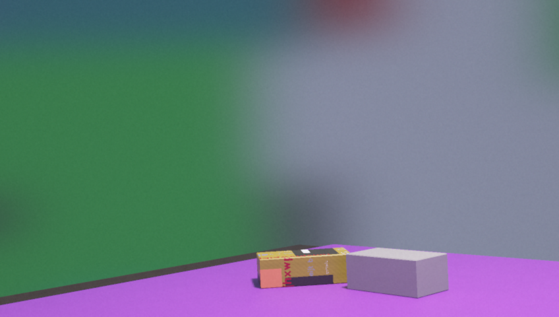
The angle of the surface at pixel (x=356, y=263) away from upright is 0°.
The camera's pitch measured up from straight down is 89°.
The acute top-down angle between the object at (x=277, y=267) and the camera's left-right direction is 5°.
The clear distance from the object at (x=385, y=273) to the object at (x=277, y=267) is 1.7 cm.
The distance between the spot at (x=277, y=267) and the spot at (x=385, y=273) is 11.0 cm.
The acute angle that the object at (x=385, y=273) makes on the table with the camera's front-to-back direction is 43°.
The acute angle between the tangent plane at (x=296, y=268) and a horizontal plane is 90°.
